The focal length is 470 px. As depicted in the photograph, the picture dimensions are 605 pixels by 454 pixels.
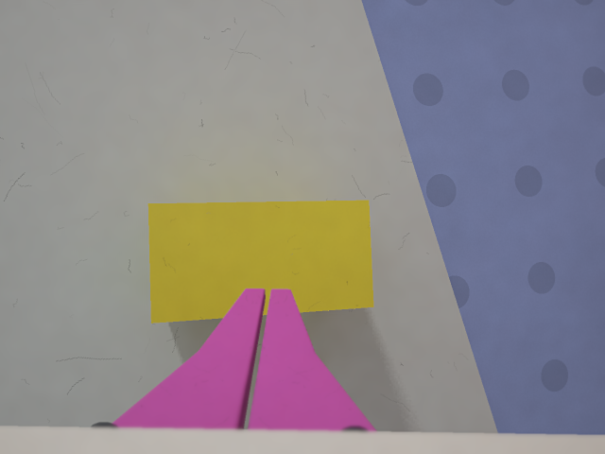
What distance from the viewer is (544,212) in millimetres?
242

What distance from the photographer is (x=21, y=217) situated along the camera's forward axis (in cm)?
18.7

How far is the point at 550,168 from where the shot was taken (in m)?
0.244

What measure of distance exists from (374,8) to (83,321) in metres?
0.192

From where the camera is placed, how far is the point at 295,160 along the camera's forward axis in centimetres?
21.3

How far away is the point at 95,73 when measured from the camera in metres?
0.196

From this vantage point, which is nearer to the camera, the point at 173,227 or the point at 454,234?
the point at 173,227

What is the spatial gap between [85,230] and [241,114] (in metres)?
0.081

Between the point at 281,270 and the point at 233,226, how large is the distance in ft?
0.071

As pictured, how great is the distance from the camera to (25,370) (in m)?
0.185

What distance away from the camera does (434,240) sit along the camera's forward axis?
0.226 metres

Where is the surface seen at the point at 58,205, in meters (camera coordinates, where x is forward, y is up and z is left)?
(0.190, 0.009, 0.098)

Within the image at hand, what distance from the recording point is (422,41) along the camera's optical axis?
0.759ft

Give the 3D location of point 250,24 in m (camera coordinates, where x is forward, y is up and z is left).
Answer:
(0.211, 0.091, 0.023)

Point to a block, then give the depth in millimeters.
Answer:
[258, 255], 157 millimeters

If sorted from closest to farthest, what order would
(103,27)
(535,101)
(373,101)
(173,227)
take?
1. (173,227)
2. (103,27)
3. (373,101)
4. (535,101)

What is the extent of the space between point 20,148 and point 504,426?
9.86 inches

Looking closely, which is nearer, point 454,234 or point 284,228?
point 284,228
